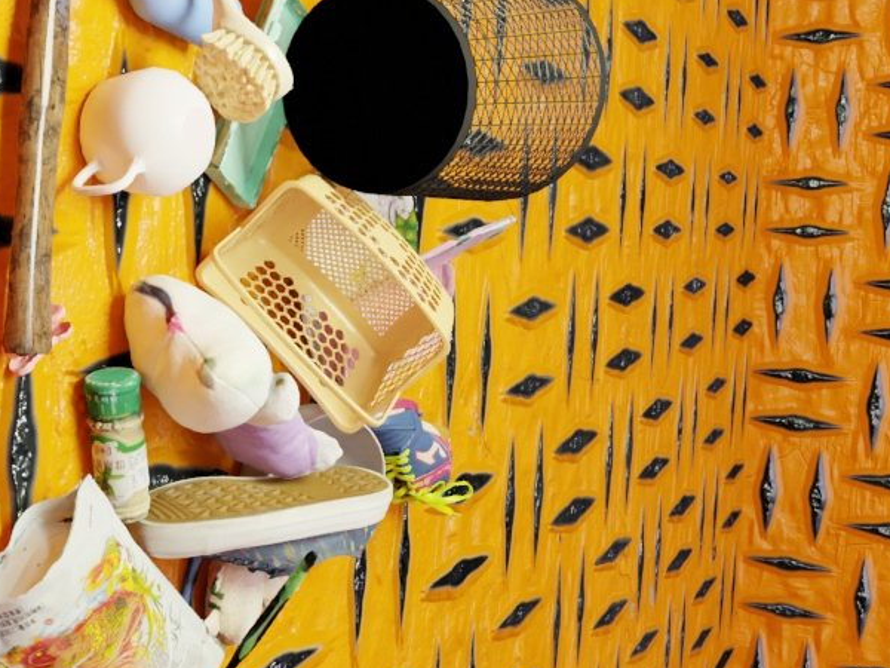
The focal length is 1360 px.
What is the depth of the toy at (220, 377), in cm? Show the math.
Opposite edges: (135, 282), (306, 474)
Real span across the view ≈ 19.6 cm
Span in pixels = √((306 - 135)² + (474 - 282)²) = 257 px
Distance from the camera = focal length · real span / span in pixels = 1360 · 19.6 / 257 = 103.7 cm
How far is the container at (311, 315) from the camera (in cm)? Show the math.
Opposite edges: (253, 210), (416, 378)
Real span across the view ≈ 18.5 cm
Span in pixels = √((416 - 253)² + (378 - 210)²) = 234 px
Distance from the camera = focal length · real span / span in pixels = 1360 · 18.5 / 234 = 107.5 cm
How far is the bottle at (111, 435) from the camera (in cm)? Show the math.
Opposite edges: (111, 366), (123, 521)
Real span across the view ≈ 11.2 cm
Span in pixels = √((123 - 111)² + (521 - 366)²) = 155 px
Distance from the camera = focal length · real span / span in pixels = 1360 · 11.2 / 155 = 98.3 cm
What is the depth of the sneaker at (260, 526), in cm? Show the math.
Opposite edges: (129, 528), (389, 506)
Real span across the view ≈ 20.6 cm
Span in pixels = √((389 - 129)² + (528 - 506)²) = 261 px
Distance from the camera = focal length · real span / span in pixels = 1360 · 20.6 / 261 = 107.3 cm
